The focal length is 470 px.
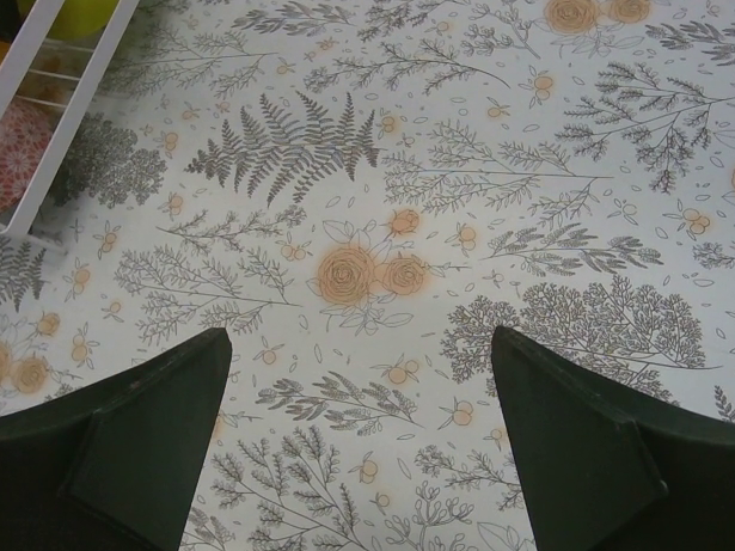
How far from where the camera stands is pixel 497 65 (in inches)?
13.95

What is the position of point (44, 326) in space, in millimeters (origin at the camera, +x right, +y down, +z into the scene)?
(-251, 40, 359)

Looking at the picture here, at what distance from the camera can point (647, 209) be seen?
306 mm

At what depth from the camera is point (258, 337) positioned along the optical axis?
1.074ft

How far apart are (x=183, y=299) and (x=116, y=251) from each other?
0.075 metres

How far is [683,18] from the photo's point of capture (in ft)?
1.112

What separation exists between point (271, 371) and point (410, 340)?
97 millimetres

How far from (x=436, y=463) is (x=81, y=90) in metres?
0.366

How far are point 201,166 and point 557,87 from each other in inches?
10.94

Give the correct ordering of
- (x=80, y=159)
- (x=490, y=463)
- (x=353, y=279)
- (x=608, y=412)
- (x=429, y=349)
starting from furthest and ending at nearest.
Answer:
(x=80, y=159), (x=353, y=279), (x=429, y=349), (x=490, y=463), (x=608, y=412)

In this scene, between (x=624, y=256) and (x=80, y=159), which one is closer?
(x=624, y=256)

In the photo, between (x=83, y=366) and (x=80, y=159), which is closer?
(x=83, y=366)

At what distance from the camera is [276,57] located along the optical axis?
0.392 m

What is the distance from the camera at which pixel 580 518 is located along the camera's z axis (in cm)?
8.8

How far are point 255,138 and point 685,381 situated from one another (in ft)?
1.118

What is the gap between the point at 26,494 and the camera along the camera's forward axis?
60 millimetres

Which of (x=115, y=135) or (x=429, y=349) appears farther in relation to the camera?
(x=115, y=135)

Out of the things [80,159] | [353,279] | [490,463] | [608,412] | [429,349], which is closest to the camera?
[608,412]

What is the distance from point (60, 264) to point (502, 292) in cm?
34.2

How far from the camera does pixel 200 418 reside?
12.2 centimetres

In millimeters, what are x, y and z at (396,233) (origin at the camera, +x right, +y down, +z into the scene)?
(20, -29, 331)

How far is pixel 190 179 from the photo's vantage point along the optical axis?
373mm

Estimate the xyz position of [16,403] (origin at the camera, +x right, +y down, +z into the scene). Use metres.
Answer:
(-0.263, 0.096, 0.345)
